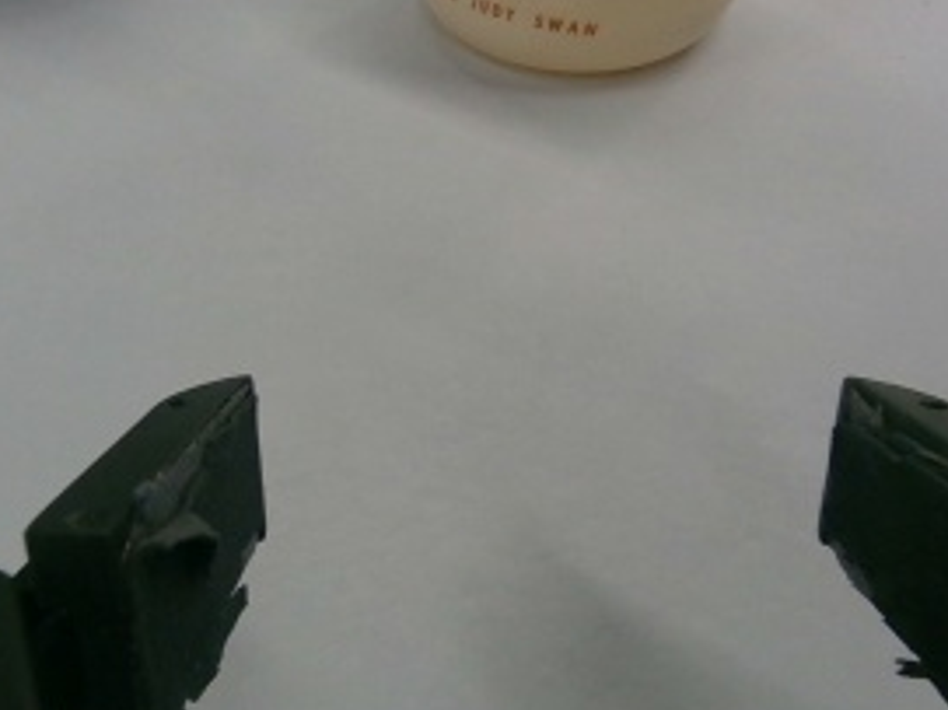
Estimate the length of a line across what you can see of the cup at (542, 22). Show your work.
Real span ≈ 8.2 cm
Edges: (439, 22), (715, 22)
Span in pixels = 715 - 439 = 276 px
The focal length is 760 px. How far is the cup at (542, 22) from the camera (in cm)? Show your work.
Depth = focal length · real span / span in pixels = 760 · 8.2 / 276 = 22.6 cm
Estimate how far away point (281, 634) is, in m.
0.134
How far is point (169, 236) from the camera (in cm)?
19.3
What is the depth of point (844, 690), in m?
0.129
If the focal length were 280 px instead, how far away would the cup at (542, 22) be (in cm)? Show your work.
Depth = focal length · real span / span in pixels = 280 · 8.2 / 276 = 8.3 cm
